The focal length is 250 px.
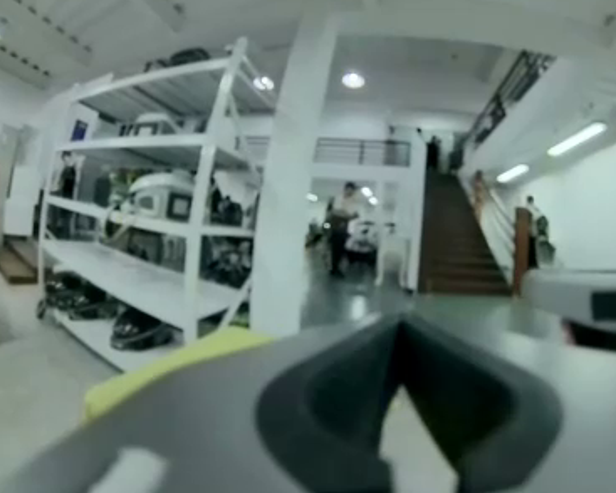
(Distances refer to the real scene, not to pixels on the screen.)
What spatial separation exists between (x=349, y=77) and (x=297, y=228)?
19.613 feet

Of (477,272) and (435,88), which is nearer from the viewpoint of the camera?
(477,272)

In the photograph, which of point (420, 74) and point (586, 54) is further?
point (420, 74)

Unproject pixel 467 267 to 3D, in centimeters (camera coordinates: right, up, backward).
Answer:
(226.2, -39.9, -322.6)

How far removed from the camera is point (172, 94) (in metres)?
1.597

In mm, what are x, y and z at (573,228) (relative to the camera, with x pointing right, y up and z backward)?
(4047, 49, -2553)

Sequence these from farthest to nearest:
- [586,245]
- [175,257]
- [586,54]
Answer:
[175,257] → [586,245] → [586,54]

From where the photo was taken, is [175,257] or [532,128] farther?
[175,257]

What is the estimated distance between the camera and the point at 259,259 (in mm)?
1577

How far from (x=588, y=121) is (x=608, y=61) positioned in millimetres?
1763

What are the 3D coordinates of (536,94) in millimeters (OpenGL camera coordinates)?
(2657, 1783, -1824)

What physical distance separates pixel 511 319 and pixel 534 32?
257.8 cm

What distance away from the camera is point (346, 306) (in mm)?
2715

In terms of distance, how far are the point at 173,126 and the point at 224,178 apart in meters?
5.982

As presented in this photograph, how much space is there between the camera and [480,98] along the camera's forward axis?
5033 mm

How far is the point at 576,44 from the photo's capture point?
2.458ft

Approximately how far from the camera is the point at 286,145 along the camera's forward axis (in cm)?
149.9

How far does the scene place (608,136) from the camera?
5.084 ft

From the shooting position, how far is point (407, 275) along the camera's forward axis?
3.347 m

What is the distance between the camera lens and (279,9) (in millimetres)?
1541

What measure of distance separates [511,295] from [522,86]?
3327 millimetres

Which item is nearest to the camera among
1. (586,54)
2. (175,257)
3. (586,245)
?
(586,54)

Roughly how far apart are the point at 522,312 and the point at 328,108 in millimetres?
7467
